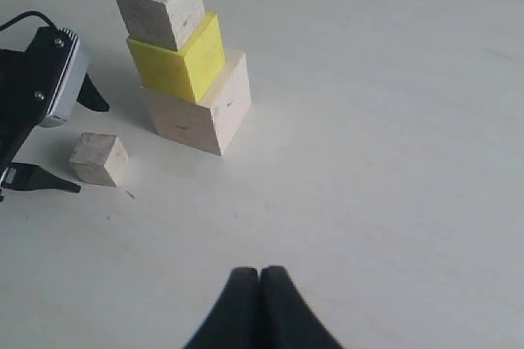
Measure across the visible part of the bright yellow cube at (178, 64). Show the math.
Physical size ≈ 8.3 cm
Opposite edges: (141, 77), (223, 49)
Apparent size = √((223 - 141)² + (77 - 49)²) = 87 px
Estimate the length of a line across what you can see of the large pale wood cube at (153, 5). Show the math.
Physical size ≈ 7.0 cm
Opposite edges: (117, 5), (203, 5)
Apparent size = 203 - 117 = 86 px
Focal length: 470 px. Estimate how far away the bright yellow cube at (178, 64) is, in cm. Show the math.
Depth = focal length × physical size / apparent size = 470 × 8.3 / 87 = 44.8 cm
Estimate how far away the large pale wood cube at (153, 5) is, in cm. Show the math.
Depth = focal length × physical size / apparent size = 470 × 7.0 / 86 = 38.3 cm
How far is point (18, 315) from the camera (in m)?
0.436
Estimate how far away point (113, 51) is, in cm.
62.2
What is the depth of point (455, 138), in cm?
49.6
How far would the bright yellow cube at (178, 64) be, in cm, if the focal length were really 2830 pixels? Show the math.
Depth = focal length × physical size / apparent size = 2830 × 8.3 / 87 = 270.0 cm
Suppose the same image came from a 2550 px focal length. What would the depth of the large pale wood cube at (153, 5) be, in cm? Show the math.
Depth = focal length × physical size / apparent size = 2550 × 7.0 / 86 = 207.6 cm
